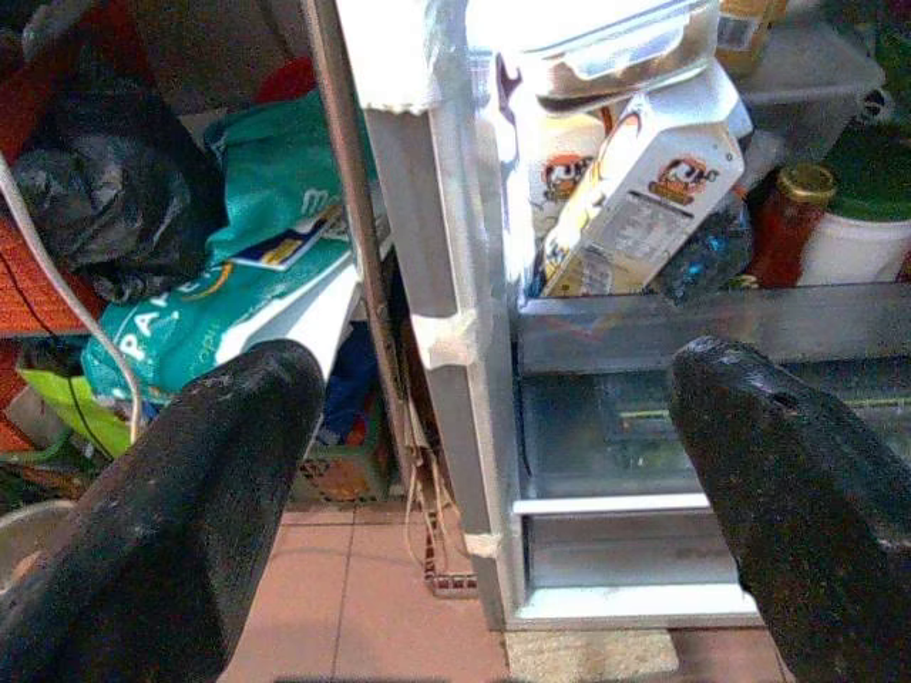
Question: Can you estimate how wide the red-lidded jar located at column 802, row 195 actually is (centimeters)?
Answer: Roughly 4.0cm.

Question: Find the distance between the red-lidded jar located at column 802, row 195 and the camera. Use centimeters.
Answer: Somewhere near 38.7cm.

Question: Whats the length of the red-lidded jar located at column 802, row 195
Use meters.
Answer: Maybe 0.095m.

